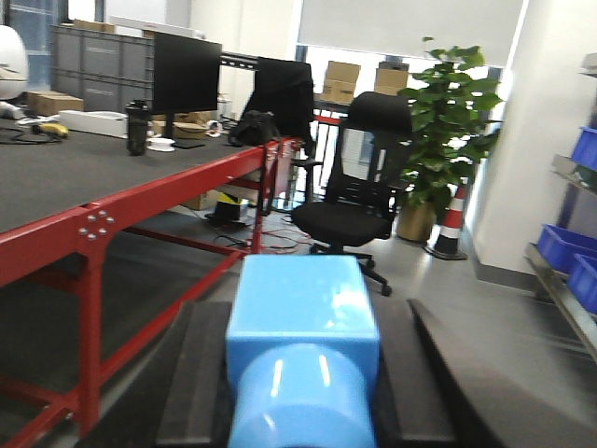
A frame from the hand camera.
Prompt: Do you think pixel (x=572, y=21) or the blue block at (x=304, y=359) is closer to the camera?
Response: the blue block at (x=304, y=359)

Prompt: Do you think pixel (x=451, y=264) or pixel (x=154, y=303) is closer to the camera?
Response: pixel (x=154, y=303)

Prompt: Do you think pixel (x=262, y=150) or pixel (x=246, y=399) is closer to the camera?
Response: pixel (x=246, y=399)

Prompt: Do you think pixel (x=437, y=185) or pixel (x=404, y=399) is closer to the camera?
Response: pixel (x=404, y=399)

Prompt: Can you estimate how far pixel (x=404, y=399) is from pixel (x=451, y=264) in meters? A rough figure will do.
Response: 3.1 m

Prompt: Measure the straight-line distance from pixel (x=437, y=185) to the blue block at (x=304, y=359). Measure in meters. A rough figure will do.
Response: 3.0 m

Prompt: What's the 3D distance pixel (x=246, y=399) to pixel (x=262, y=150) in meters? A rough figure will do.
Response: 2.2 m

